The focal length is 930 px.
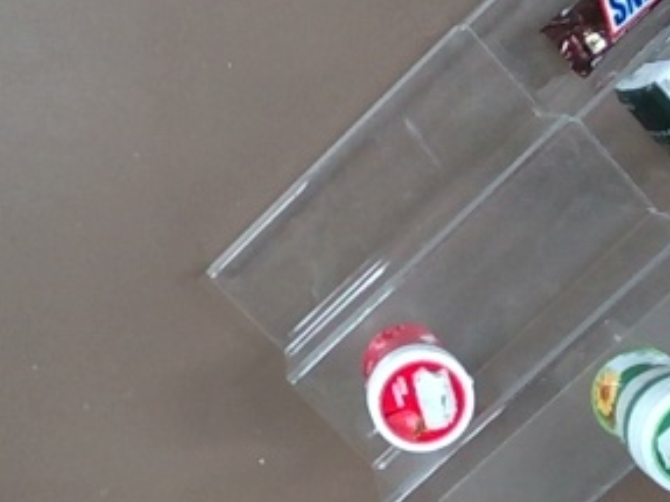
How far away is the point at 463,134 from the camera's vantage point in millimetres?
610

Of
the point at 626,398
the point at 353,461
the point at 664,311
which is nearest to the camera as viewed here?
the point at 626,398

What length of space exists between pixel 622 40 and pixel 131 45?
30.1 centimetres

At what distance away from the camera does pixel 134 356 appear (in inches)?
24.62

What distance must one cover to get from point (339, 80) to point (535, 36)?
5.00 inches

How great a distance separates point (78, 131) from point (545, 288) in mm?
325

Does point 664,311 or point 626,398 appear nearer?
point 626,398

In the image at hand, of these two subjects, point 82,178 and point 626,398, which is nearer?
point 626,398

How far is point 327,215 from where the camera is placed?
2.013ft

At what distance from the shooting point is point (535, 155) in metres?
0.603

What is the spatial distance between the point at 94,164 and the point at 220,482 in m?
0.232

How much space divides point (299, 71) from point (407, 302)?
0.166m

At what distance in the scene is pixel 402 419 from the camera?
423 millimetres

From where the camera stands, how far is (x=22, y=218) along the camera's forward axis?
2.014ft

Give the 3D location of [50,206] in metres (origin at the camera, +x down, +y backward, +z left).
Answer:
(-0.029, -0.613, 0.189)

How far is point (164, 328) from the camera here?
623mm

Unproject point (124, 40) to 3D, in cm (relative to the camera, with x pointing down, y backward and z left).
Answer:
(-13.4, -60.0, 13.5)

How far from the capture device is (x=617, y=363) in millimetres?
452

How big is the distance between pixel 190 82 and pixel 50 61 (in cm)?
9.1

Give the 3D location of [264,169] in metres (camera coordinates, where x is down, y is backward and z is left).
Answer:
(-0.053, -0.611, 0.046)

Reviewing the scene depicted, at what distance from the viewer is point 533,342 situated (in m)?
0.620

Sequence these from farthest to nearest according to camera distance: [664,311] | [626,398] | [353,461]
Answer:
[353,461] > [664,311] > [626,398]
